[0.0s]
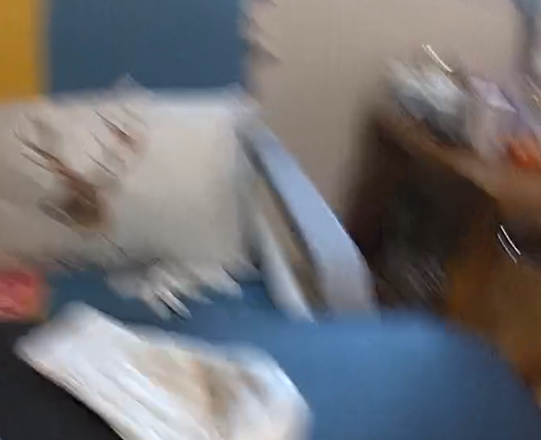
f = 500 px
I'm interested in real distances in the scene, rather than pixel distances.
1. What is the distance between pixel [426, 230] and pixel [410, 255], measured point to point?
8.6 cm
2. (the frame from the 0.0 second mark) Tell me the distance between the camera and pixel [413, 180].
124.9 cm
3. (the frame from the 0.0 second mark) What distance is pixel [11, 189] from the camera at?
70.2 cm
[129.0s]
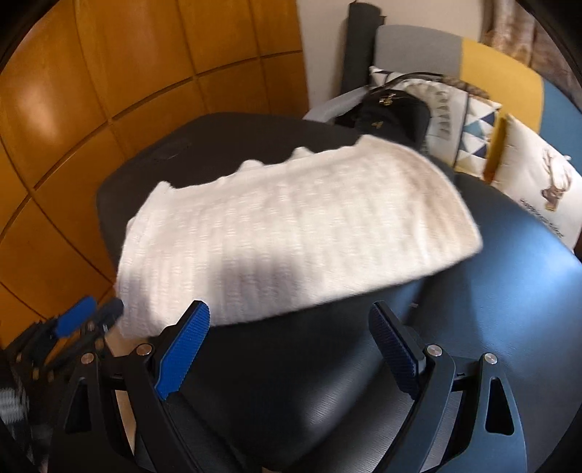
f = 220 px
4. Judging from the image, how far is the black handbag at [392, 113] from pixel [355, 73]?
42.1 cm
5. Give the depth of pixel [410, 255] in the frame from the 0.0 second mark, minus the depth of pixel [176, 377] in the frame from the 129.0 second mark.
112.7 cm
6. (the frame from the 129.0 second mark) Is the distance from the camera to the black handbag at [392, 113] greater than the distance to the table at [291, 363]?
yes
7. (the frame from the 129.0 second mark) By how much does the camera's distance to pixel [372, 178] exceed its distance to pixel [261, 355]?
7.7 cm
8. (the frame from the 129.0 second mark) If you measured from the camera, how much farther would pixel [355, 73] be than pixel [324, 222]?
56.0 cm
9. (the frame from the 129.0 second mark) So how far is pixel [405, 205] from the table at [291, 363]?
21.7 cm
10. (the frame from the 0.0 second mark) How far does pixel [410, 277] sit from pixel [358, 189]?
29.9 cm
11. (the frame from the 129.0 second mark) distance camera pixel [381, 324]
9.3 cm
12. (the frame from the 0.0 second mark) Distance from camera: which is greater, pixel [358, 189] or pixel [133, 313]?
pixel [358, 189]
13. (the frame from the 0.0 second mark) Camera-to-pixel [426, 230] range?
123.0 cm
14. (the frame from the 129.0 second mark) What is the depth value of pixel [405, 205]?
24.1 cm
